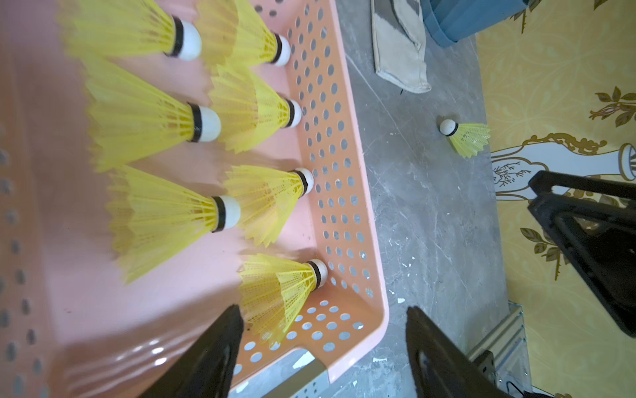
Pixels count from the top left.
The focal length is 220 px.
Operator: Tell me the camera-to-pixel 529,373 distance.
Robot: Somewhere near 540 mm.
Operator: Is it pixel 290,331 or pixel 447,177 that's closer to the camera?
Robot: Pixel 290,331 is the nearer one.
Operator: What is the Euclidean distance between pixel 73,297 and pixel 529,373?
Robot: They're about 853 mm apart.
